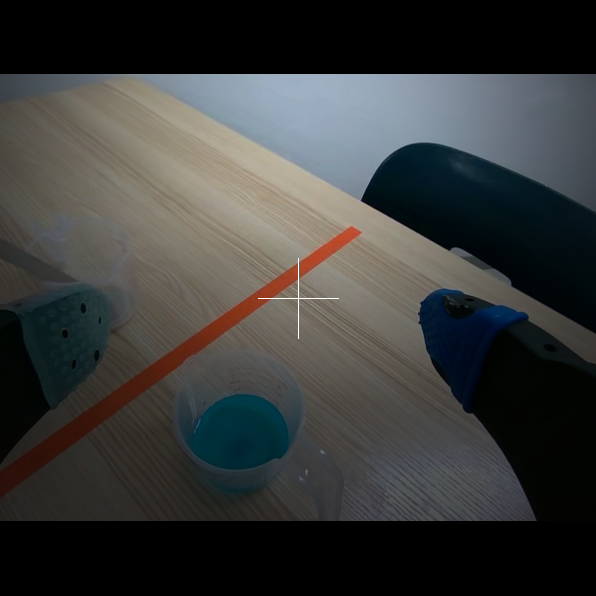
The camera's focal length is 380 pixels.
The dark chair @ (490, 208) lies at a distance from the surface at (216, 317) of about 43.9 cm.
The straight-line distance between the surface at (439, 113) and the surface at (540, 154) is 44.8 cm.
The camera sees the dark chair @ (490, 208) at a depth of 57.5 cm.
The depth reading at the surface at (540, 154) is 123.1 cm.
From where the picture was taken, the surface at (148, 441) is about 33.2 cm away.
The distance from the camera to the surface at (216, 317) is 42.9 cm.
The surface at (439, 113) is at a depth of 104.4 cm.
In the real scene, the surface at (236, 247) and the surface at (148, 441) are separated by 26.3 cm, point to point.
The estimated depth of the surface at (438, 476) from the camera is 33.8 cm.
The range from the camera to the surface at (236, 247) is 50.6 cm.
